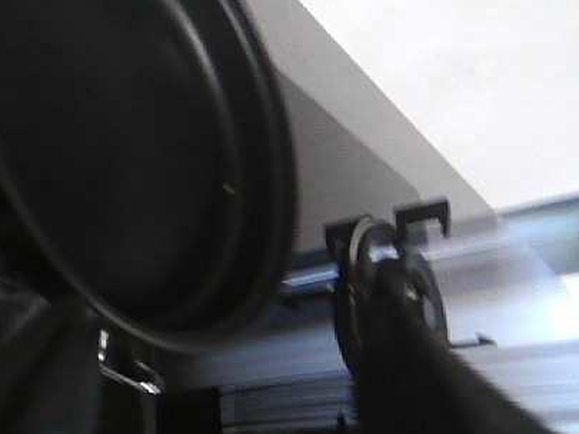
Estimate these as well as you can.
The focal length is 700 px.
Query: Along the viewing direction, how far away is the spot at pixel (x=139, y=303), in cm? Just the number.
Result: 23
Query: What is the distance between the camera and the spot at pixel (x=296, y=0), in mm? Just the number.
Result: 620
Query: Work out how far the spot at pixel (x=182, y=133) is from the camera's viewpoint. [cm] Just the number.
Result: 28
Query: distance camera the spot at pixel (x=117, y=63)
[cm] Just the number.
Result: 26
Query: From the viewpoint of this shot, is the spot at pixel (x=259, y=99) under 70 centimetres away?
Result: yes
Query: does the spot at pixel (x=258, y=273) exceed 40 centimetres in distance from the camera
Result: no
